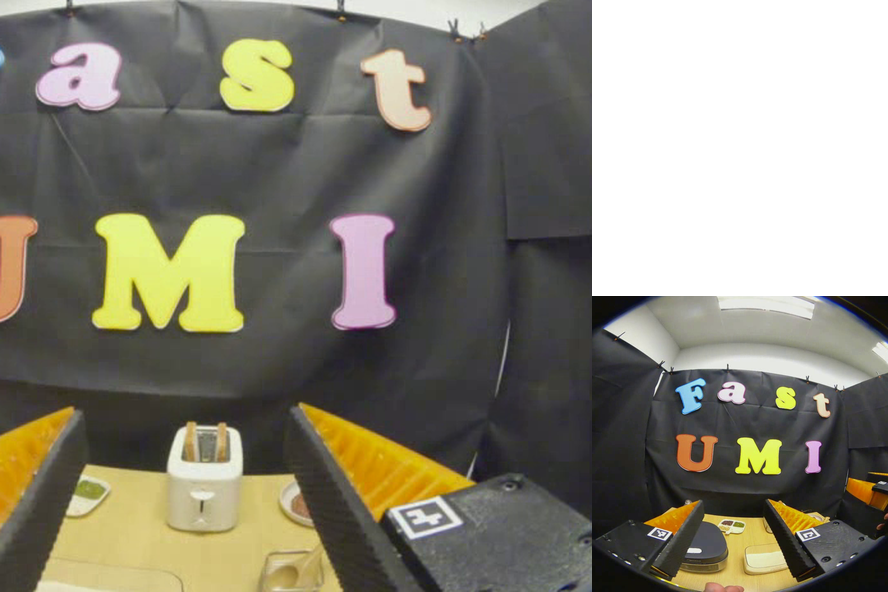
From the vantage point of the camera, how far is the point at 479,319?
1138 mm

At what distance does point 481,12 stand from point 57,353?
6.985 feet

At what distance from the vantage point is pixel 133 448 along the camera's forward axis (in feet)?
3.06

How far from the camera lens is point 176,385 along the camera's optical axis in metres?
0.96

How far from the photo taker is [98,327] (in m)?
0.92

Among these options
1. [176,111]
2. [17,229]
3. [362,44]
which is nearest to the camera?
[17,229]

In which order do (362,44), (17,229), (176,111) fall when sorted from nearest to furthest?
(17,229) < (176,111) < (362,44)

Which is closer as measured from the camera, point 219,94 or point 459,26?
point 219,94

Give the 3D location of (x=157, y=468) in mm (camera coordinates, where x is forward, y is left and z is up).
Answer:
(951, 326, -523)

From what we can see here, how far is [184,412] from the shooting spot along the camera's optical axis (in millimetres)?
965

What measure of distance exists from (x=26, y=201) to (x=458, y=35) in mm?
1619

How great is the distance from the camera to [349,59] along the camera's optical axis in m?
1.09

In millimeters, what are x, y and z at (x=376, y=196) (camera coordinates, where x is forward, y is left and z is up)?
(1089, -231, 298)

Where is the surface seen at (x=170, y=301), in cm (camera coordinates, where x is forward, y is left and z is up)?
(96.6, 30.1, -2.0)

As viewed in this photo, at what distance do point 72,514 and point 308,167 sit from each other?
1068mm

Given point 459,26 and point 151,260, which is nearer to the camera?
point 151,260

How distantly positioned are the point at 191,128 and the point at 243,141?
145 millimetres

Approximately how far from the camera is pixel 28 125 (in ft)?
2.71

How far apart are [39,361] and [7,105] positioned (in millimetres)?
803

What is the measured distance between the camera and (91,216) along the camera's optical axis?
2.976 ft

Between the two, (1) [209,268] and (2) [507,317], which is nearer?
(1) [209,268]

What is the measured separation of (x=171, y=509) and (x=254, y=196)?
0.83 m

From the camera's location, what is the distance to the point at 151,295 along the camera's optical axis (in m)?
0.95
